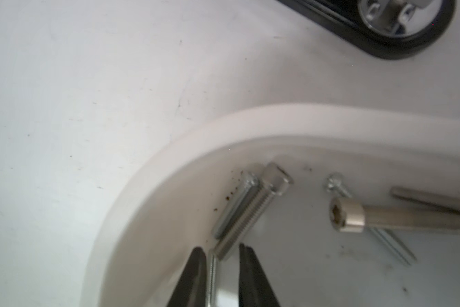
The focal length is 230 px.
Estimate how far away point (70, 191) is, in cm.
13.4
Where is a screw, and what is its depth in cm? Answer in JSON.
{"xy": [276, 182], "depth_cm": 10.3}
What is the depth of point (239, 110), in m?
0.11
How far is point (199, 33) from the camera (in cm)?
11.8
